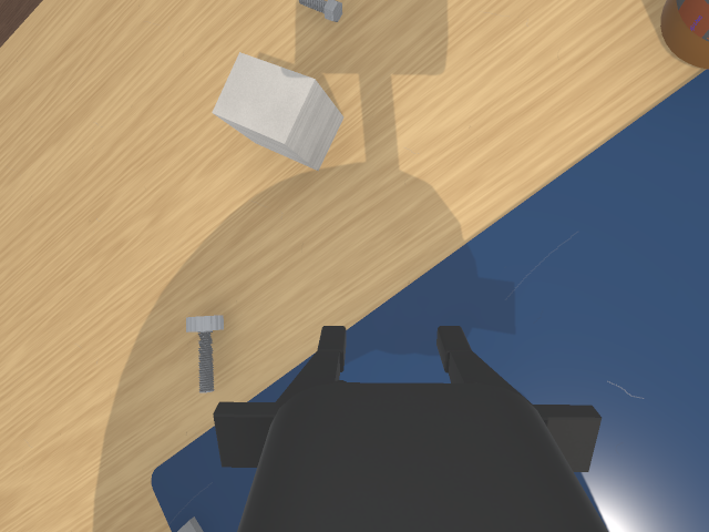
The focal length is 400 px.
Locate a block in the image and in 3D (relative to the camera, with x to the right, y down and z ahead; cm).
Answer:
[279,110], at (-3.4, -7.1, 18.2)

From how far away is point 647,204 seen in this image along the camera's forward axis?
6.51 inches

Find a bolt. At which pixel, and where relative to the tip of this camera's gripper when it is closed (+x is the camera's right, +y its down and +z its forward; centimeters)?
[205, 347], offset (-9.5, 1.5, 4.8)

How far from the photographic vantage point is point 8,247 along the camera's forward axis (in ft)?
0.943

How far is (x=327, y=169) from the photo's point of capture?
8.47 inches

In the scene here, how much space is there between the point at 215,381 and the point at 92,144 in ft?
0.601

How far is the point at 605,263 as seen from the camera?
0.168 meters

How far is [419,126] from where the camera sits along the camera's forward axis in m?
0.202

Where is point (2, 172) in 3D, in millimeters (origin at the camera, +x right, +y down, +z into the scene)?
(-261, -69, 297)

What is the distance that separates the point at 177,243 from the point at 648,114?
24.6 centimetres

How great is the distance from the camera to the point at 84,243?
10.43 inches

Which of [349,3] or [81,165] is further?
[81,165]

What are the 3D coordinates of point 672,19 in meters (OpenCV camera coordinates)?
(0.127, -0.098, 0.160)

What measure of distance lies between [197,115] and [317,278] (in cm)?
13.0

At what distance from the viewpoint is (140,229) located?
251 mm

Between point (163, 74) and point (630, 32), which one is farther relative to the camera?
point (163, 74)

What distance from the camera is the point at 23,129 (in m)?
0.294

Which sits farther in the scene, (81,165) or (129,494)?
(81,165)

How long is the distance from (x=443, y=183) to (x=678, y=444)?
0.143 metres
